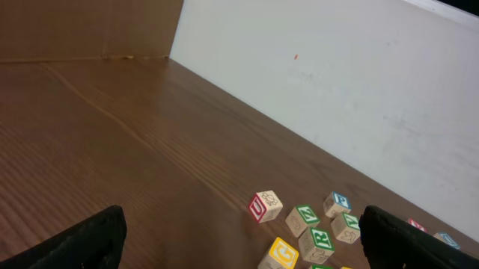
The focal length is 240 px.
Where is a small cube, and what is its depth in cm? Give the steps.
Position in the image: (301, 219)
Edges: (289, 226), (313, 212)
Apparent size = sqrt((313 - 289)^2 + (226 - 212)^2) = 28 px
Physical size: about 3.9 cm
Distance from the camera = focal length * physical size / apparent size = 240 * 3.9 / 28 = 33.4 cm
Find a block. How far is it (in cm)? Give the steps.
Position in the image: (265, 206)
Edges: (255, 193), (273, 218)
Apparent size = sqrt((273 - 255)^2 + (218 - 193)^2) = 31 px
Physical size: about 4.3 cm
Distance from the camera = focal length * physical size / apparent size = 240 * 4.3 / 31 = 33.3 cm
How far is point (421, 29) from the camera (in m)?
0.467
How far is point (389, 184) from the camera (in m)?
0.574
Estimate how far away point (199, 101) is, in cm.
56.6
